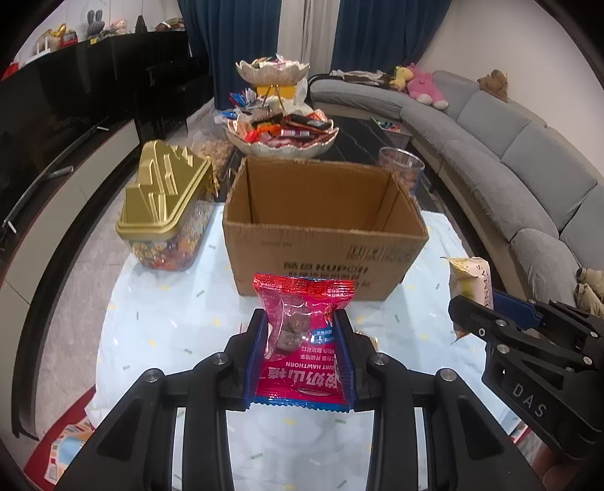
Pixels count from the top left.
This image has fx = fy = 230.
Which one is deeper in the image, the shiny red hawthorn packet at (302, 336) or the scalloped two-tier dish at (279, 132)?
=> the scalloped two-tier dish
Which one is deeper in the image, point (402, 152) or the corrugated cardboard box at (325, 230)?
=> point (402, 152)
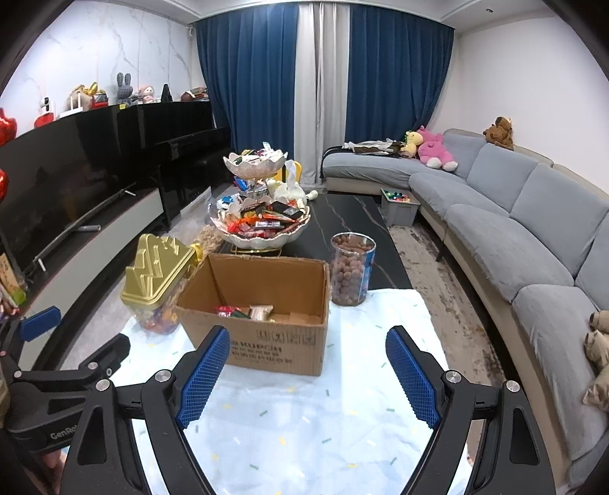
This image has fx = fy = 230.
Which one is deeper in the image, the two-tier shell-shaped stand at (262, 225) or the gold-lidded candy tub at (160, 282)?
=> the two-tier shell-shaped stand
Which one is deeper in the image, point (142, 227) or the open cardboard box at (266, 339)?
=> point (142, 227)
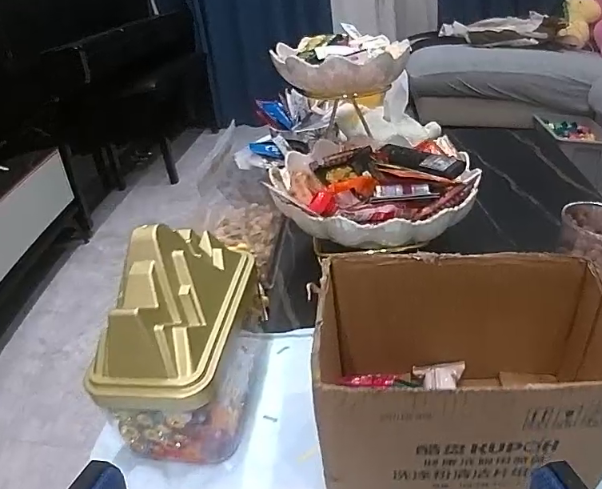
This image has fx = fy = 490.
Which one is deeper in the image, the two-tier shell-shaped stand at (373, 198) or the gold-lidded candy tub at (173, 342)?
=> the two-tier shell-shaped stand
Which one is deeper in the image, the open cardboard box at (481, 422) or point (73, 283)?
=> point (73, 283)
